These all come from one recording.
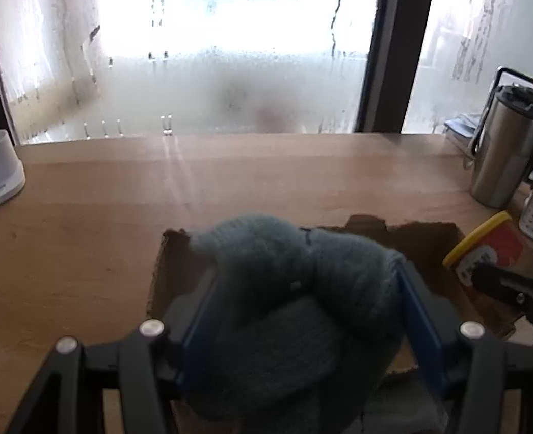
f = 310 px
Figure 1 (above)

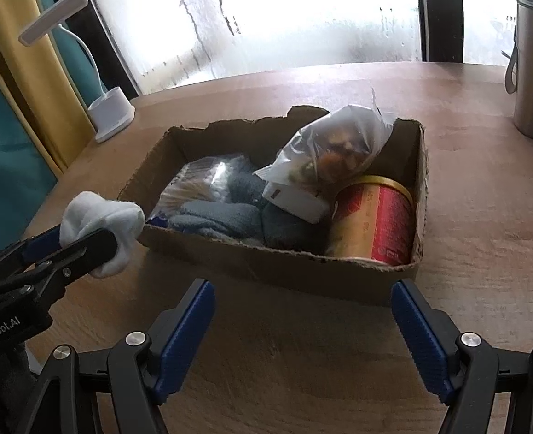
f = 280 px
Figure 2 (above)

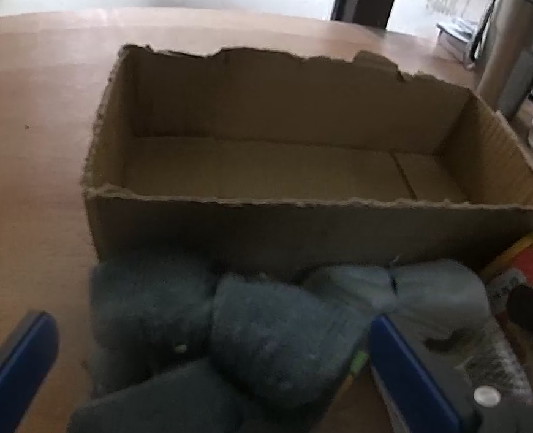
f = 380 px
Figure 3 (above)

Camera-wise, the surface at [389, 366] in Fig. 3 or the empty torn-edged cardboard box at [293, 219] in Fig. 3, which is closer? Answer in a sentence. Between the surface at [389, 366] in Fig. 3 and the empty torn-edged cardboard box at [293, 219] in Fig. 3, the lens is nearest to the surface at [389, 366] in Fig. 3.
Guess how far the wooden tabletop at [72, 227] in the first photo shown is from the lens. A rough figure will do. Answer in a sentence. The photo places the wooden tabletop at [72, 227] in the first photo shown at a depth of 0.33 m.
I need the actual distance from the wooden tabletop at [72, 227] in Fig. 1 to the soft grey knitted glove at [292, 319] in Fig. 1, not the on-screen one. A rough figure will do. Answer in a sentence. The direct distance between the wooden tabletop at [72, 227] in Fig. 1 and the soft grey knitted glove at [292, 319] in Fig. 1 works out to 0.34 m.
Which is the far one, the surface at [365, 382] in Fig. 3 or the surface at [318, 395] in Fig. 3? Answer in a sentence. From the camera's viewpoint, the farther of the surface at [365, 382] in Fig. 3 and the surface at [318, 395] in Fig. 3 is the surface at [365, 382] in Fig. 3.
